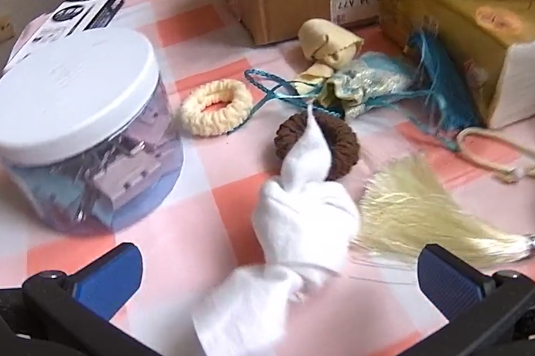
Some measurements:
### Is the white cloth seen at x=306, y=220 supposed to come closer to the camera or go farther from the camera to get to the cream scrunchie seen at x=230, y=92?
(A) farther (B) closer
A

### To land on the cream scrunchie, should the white cloth seen at x=306, y=220 move up or down on screen?
(A) down (B) up
B

### Is the measured width of the cream scrunchie below 4 in?
(A) Yes (B) No
A

